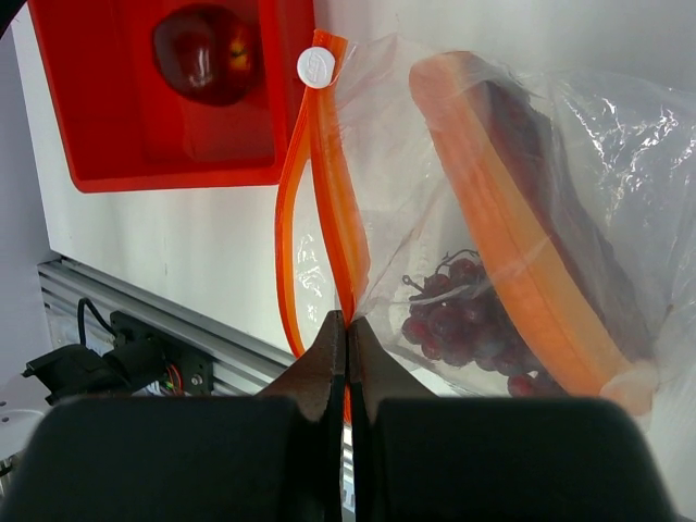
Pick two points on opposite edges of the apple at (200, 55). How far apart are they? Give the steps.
Physical size ≈ 8.3 cm
Edge pixels: (153, 55), (256, 55)
Size in the image = 256 − 153 = 103 px
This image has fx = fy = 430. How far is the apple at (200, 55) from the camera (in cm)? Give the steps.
Distance = focal length × physical size ÷ size in the image = 430 × 8.3 ÷ 103 = 34.7 cm
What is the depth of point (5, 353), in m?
0.694
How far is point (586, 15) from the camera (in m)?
0.252
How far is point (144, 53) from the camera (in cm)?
44.0
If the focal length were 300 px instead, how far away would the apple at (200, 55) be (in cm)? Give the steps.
Distance = focal length × physical size ÷ size in the image = 300 × 8.3 ÷ 103 = 24.2 cm
